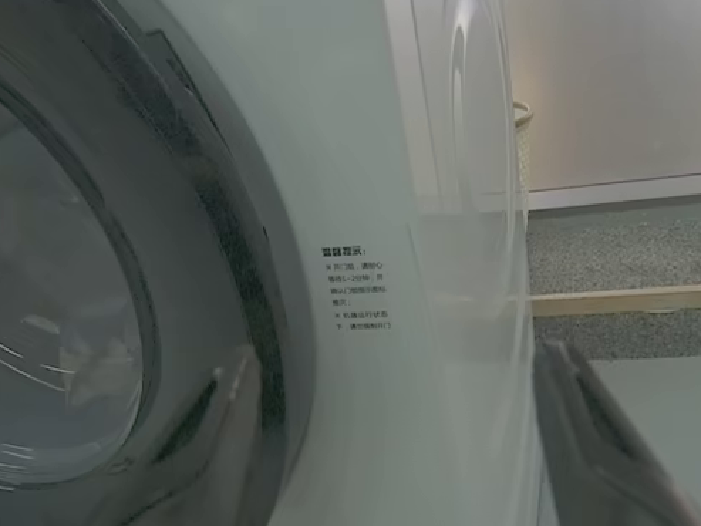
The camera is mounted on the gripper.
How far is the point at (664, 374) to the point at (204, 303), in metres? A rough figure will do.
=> roughly 0.86 m
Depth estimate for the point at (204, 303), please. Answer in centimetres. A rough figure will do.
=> Looks like 35 cm.
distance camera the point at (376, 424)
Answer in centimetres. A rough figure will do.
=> 40 cm.
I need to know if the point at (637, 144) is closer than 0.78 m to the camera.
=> no
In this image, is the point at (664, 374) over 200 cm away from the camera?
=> no
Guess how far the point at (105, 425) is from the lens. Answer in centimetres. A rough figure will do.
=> It's 49 cm away.
